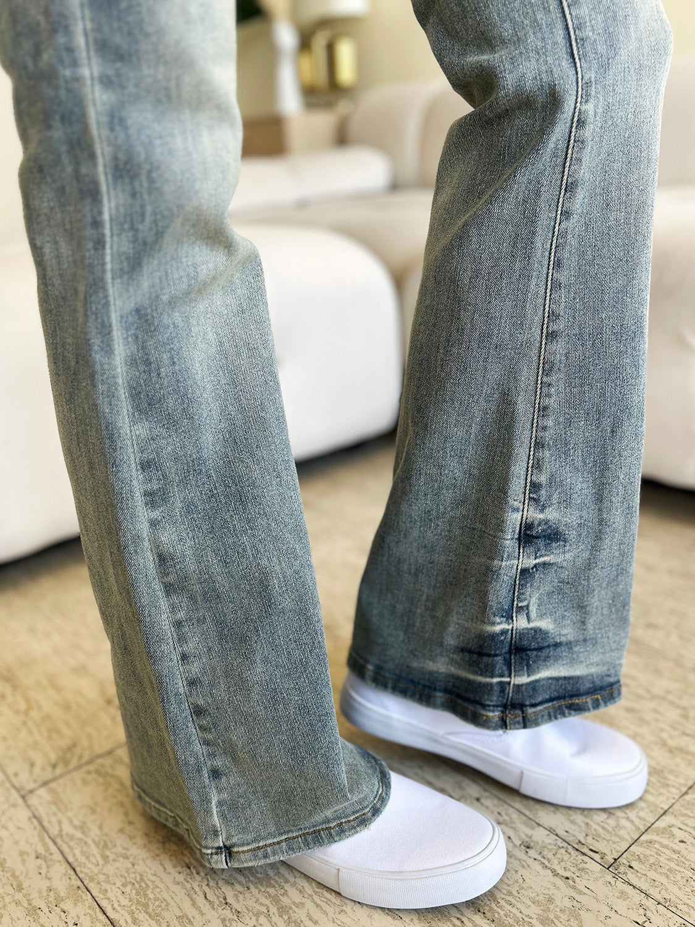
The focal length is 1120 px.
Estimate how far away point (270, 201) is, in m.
2.25
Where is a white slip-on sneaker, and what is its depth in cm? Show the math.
Location: (509, 753)
Endpoints: (340, 706), (646, 783)
Size in pixels = √((646 − 340)² + (783 − 706)²) = 316 px
True size ≈ 24.2 cm
Distance = focal length × true size ÷ size in pixels = 1120 × 24.2 ÷ 316 = 85.8 cm
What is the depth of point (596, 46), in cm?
71.6
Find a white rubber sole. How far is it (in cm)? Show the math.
Location: (496, 762)
Endpoints: (340, 709), (632, 801)
Size in pixels = √((632 − 340)² + (801 − 709)²) = 306 px
True size ≈ 23.5 cm
Distance = focal length × true size ÷ size in pixels = 1120 × 23.5 ÷ 306 = 86.0 cm
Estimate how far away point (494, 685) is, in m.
0.82
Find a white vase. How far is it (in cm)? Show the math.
Location: (286, 68)
Endpoints: (283, 20), (289, 115)
Size in pixels = √((289 − 283)² + (115 − 20)²) = 95 px
True size ≈ 30.4 cm
Distance = focal length × true size ÷ size in pixels = 1120 × 30.4 ÷ 95 = 358.4 cm
